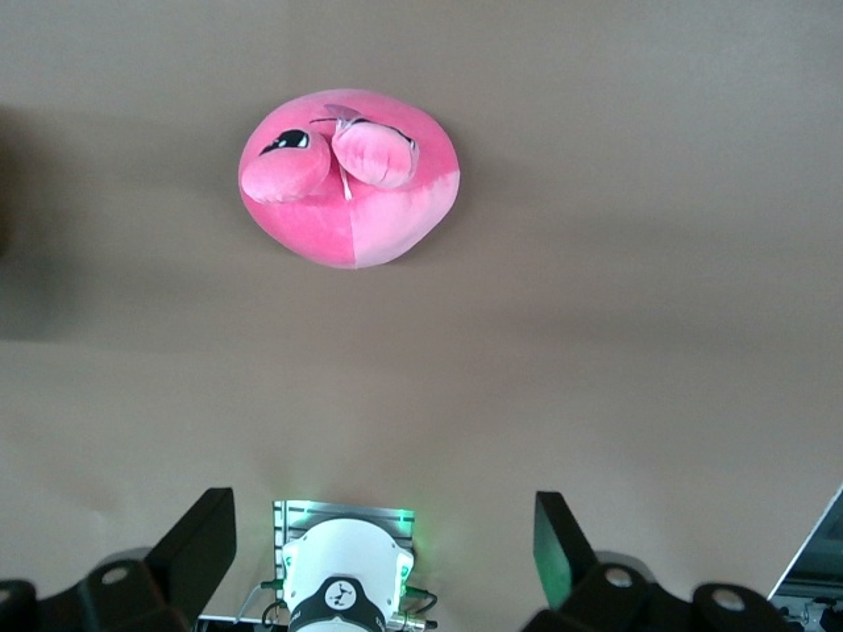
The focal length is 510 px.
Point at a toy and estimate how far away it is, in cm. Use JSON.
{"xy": [349, 171], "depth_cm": 33.8}
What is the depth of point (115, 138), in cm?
49.0
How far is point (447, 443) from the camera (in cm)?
65.5
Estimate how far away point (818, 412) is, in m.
0.637
